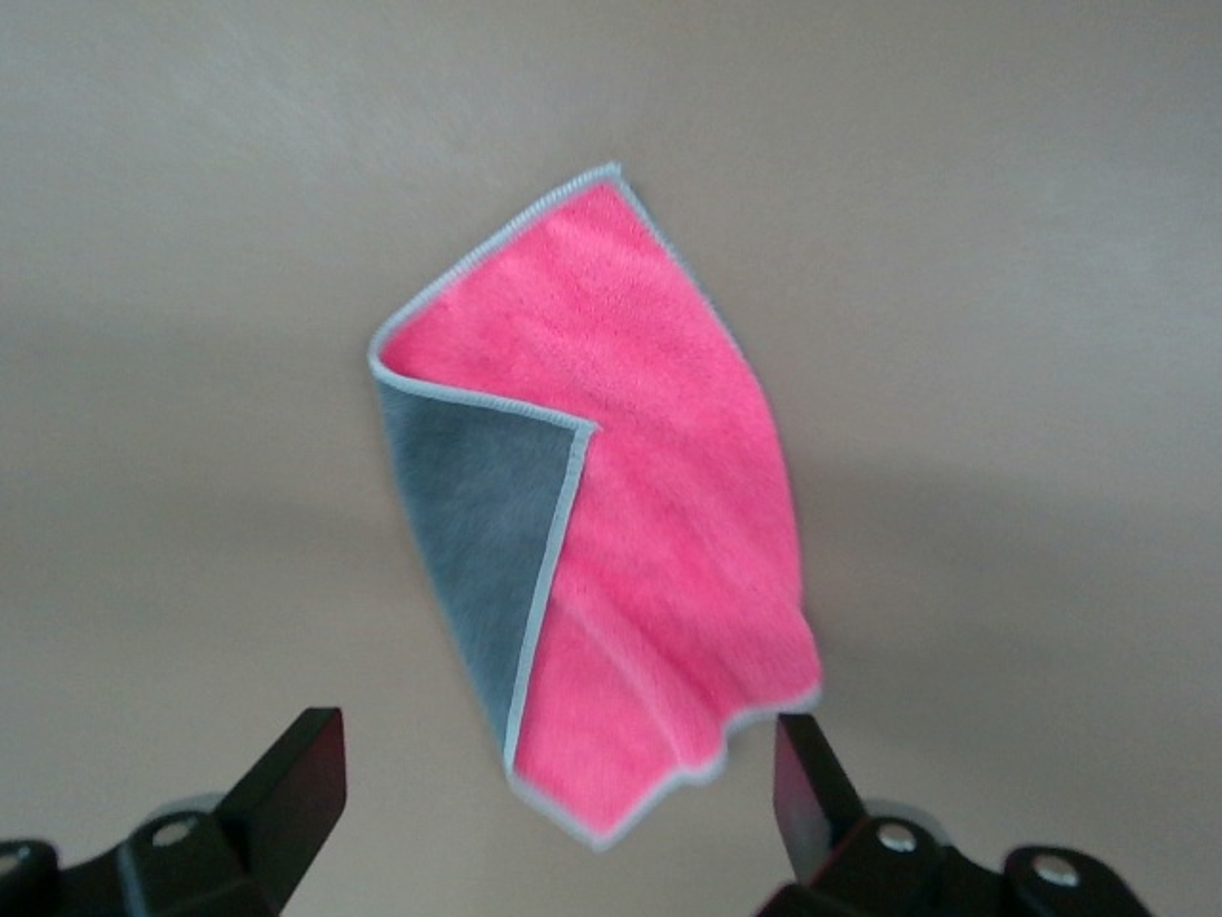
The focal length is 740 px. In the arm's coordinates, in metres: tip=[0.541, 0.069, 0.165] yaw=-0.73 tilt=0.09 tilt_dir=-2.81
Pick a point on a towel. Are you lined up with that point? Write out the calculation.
Towel: pixel (587, 463)
Spot straight below the gripper: (603, 527)
Gap right in the picture ≈ -0.006 m
Gap up in the picture ≈ 0.028 m
Picture right, in the arm's axes = (cos(yaw), sin(yaw)) = (cos(-0.73), sin(-0.73)) = (0.745, -0.667)
Picture up, in the arm's axes = (-sin(yaw), cos(yaw)) = (0.667, 0.745)
Move = gap right × picture right + gap up × picture up = -0.006 × (0.745, -0.667) + 0.028 × (0.667, 0.745) = (0.014, 0.025) m
New position = tip + move = (0.541, 0.069) + (0.014, 0.025) = (0.555, 0.094) m
Distance to move = √(0.014² + 0.025²) = 0.029 m
Lined up (within 0.02 m)? 0.029 ≥ 0.02, so no
